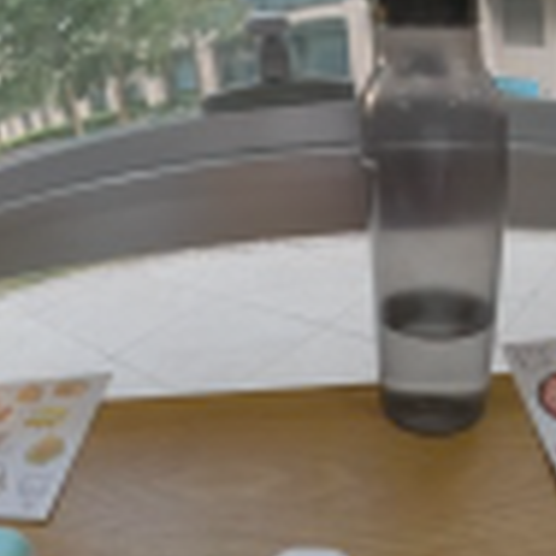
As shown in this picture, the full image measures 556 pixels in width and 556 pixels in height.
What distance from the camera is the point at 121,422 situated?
333 millimetres

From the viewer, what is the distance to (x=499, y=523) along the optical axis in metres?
0.212

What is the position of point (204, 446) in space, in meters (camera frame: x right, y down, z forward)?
(-0.046, 0.100, 0.300)

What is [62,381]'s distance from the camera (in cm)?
38.7

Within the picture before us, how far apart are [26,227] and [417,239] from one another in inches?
12.14

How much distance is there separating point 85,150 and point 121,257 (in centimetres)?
9.2

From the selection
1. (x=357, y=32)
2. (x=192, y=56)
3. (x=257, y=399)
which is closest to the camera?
(x=257, y=399)

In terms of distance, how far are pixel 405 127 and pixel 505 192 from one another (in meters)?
0.061

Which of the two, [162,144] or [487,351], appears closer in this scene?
[487,351]

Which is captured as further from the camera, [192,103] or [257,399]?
[192,103]

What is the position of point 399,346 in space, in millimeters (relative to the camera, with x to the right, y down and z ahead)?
(65, 35, 270)

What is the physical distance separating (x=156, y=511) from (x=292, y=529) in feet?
0.252

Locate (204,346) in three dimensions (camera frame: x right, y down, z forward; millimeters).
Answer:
(-338, 302, 2334)

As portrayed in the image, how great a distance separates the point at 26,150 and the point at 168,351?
1966 millimetres

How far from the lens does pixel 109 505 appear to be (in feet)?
0.856

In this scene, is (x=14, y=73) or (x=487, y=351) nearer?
(x=487, y=351)

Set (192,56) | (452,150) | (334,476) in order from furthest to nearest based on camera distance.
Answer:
(192,56)
(334,476)
(452,150)

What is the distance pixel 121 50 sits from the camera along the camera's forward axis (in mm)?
385

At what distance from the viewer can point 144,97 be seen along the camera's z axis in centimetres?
39.9

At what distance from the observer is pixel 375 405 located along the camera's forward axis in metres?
0.313

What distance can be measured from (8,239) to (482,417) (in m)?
0.388

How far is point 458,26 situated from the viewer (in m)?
0.204

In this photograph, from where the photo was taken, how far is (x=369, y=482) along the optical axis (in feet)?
0.832
